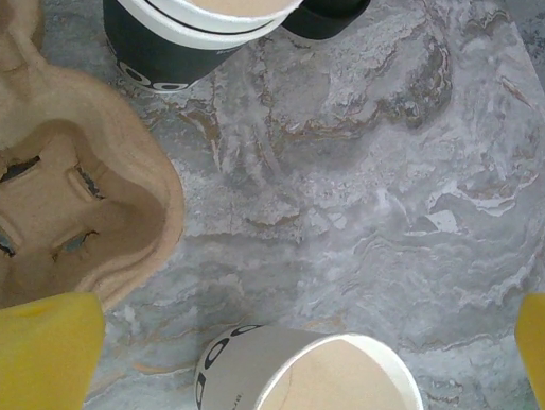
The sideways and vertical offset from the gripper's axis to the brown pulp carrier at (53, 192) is 12.7 cm left and 3.2 cm down.
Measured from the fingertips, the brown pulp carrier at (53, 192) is 17.0 cm away.
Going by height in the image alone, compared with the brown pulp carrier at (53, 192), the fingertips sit lower.
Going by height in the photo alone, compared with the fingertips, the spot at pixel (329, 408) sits lower.
